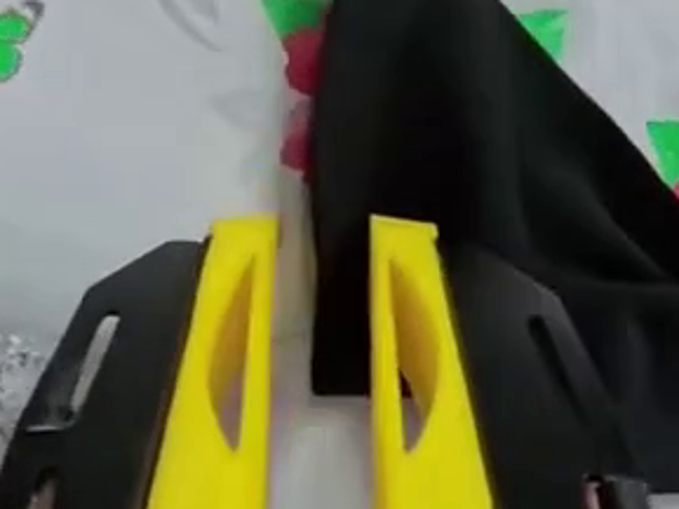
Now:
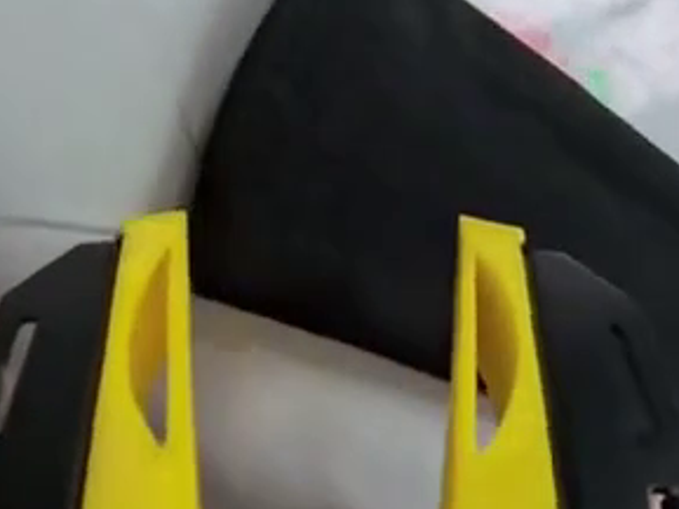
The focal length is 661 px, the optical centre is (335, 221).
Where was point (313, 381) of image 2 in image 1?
hidden
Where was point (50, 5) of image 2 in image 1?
out of view
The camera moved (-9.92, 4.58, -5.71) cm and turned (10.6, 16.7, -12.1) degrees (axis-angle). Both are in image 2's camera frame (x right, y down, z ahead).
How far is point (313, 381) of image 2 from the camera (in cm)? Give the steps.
In image 1: hidden, so can't triangulate
Depth ~ 18.8 cm
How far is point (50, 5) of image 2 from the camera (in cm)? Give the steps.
In image 1: out of view, so can't triangulate
Depth ~ 15.8 cm
